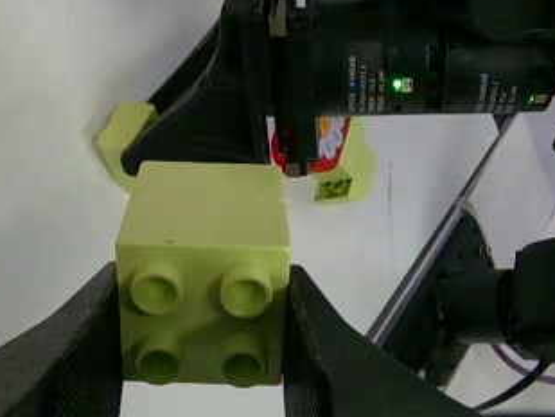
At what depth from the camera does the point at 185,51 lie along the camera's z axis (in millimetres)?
439

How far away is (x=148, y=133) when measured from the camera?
1.092ft

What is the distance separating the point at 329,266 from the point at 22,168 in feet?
0.84

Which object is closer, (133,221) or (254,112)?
(133,221)

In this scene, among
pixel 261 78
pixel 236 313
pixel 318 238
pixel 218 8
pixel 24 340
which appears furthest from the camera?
pixel 318 238

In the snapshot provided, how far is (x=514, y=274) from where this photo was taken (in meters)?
0.57

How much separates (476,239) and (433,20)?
41.8 cm

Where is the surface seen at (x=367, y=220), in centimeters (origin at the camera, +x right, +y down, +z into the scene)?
(7.1, 0.9, 57.1)

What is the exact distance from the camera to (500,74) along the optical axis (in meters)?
0.30

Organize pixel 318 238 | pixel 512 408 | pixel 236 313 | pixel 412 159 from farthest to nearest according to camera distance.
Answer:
pixel 512 408, pixel 412 159, pixel 318 238, pixel 236 313

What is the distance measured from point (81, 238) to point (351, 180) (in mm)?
214

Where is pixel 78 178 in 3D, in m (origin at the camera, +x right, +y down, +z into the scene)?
(-0.107, -0.016, 0.370)

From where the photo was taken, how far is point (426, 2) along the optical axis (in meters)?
0.30

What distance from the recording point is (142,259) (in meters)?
0.12

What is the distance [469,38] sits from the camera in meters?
0.29

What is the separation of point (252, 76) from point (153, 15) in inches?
6.39

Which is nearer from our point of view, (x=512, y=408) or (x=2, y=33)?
(x=2, y=33)

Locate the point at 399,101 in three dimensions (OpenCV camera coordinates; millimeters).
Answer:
(53, -47, 312)

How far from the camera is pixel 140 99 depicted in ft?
1.34

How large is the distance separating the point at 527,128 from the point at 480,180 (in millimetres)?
140

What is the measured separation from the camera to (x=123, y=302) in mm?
128

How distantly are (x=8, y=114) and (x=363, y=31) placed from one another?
0.18 m

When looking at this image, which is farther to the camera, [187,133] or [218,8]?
[218,8]
